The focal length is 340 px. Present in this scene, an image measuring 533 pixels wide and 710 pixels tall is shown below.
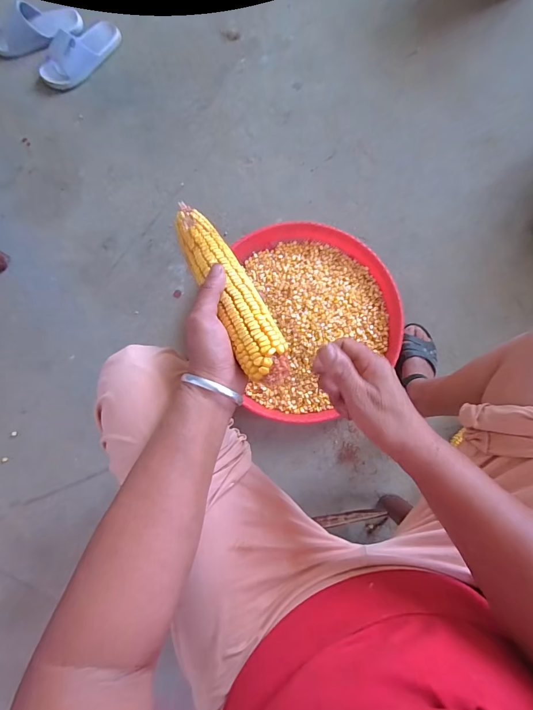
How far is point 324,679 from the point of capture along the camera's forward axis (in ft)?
0.873

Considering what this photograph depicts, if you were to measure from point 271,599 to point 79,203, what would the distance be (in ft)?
3.152

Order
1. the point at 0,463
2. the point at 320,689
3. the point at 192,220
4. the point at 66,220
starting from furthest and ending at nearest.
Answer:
the point at 66,220
the point at 0,463
the point at 192,220
the point at 320,689

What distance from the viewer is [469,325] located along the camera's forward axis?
81.3cm

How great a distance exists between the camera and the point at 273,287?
81.5 centimetres

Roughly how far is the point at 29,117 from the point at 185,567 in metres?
1.219

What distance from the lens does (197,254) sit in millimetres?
356

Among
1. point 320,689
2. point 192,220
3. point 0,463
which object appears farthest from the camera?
point 0,463

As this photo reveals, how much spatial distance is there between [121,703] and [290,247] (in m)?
0.822

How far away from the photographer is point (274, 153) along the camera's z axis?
2.944 ft

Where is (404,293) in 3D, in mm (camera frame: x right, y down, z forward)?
(357, -159, 878)

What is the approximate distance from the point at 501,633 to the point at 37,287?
101.7cm

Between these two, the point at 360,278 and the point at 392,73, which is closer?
the point at 360,278

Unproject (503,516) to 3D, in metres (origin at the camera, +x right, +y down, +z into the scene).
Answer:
(0.187, 0.127, 0.267)

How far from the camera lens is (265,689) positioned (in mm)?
286

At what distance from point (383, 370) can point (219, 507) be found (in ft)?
0.686

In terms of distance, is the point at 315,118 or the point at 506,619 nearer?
the point at 506,619

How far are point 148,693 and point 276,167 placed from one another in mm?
989

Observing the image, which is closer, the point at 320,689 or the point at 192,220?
the point at 320,689

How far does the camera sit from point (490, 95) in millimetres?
921

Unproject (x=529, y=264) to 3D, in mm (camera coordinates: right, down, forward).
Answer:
(645, -223, 831)

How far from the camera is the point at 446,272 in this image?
0.842 metres

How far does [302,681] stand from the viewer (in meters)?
0.274
